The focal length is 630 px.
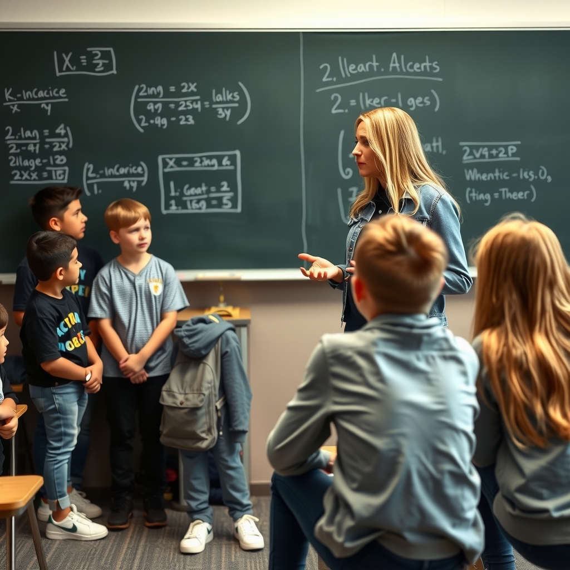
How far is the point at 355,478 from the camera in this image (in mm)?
1275

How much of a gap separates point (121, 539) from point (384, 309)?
2.09 m

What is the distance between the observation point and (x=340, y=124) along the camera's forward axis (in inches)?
128

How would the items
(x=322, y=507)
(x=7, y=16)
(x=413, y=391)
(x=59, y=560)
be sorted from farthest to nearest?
(x=7, y=16) → (x=59, y=560) → (x=322, y=507) → (x=413, y=391)

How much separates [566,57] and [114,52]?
2318 mm

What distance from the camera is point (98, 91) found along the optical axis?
3.19 m

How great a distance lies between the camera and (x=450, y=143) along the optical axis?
328cm

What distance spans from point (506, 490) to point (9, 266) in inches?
105

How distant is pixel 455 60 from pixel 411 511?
263cm

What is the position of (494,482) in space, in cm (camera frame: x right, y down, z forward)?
(56, 53, 168)

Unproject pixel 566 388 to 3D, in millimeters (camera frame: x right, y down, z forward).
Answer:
(612, 224, 1367)

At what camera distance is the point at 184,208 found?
10.7 feet

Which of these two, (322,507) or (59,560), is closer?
(322,507)

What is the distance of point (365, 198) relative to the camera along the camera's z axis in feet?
7.98

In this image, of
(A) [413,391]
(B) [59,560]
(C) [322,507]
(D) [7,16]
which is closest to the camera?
(A) [413,391]

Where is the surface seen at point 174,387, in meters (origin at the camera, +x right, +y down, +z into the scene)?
(-0.50, 0.46, 2.83)

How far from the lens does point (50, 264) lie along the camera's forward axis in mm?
2617

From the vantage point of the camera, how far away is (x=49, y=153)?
3.20 metres

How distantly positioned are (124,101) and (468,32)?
179cm

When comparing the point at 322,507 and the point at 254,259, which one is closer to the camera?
the point at 322,507

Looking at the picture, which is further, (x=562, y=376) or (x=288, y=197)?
(x=288, y=197)

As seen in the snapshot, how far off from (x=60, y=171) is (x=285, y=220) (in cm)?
118

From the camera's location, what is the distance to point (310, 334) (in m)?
3.35
